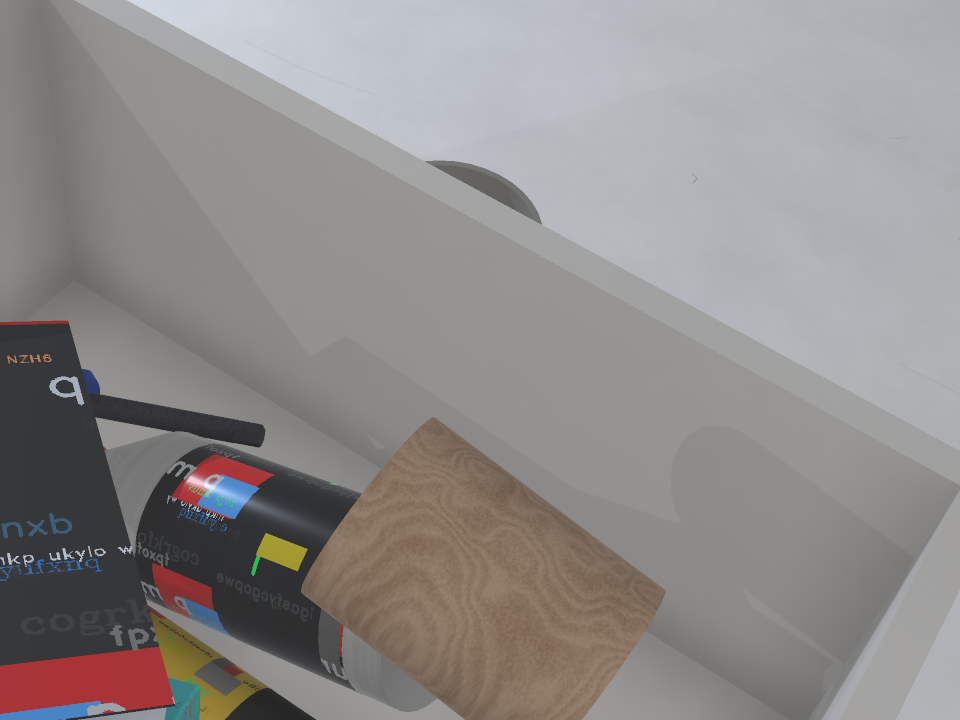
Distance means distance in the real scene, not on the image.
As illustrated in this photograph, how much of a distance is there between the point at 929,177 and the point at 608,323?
0.379 meters

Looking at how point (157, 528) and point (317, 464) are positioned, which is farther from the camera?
point (317, 464)

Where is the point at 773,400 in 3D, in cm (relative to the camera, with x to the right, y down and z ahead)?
(9.4, 1.3, 46.9)

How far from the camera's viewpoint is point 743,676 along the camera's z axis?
57.5 cm

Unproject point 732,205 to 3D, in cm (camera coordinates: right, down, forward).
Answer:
(13.2, -8.1, 76.5)

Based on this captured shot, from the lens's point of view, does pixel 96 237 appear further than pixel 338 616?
Yes

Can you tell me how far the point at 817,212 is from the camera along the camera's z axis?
30.29 inches

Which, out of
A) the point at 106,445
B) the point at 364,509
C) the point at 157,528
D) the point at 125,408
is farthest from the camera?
the point at 106,445

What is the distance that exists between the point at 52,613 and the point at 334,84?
0.448 metres

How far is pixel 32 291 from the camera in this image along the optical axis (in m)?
0.649

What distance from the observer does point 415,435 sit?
40.4 cm

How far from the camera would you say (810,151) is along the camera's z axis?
2.624 feet

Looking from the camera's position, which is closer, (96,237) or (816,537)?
(816,537)

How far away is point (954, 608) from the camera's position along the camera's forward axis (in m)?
0.622

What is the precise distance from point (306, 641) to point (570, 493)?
138 mm

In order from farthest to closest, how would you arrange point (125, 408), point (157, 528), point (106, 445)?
point (106, 445) → point (125, 408) → point (157, 528)

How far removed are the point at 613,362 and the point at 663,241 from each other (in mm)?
253

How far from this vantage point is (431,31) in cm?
82.6

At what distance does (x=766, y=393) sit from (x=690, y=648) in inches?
6.11

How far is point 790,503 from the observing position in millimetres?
496

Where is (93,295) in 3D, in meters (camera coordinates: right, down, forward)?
(-0.176, -0.029, 0.670)

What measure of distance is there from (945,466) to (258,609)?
221 millimetres

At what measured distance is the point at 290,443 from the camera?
0.631 metres
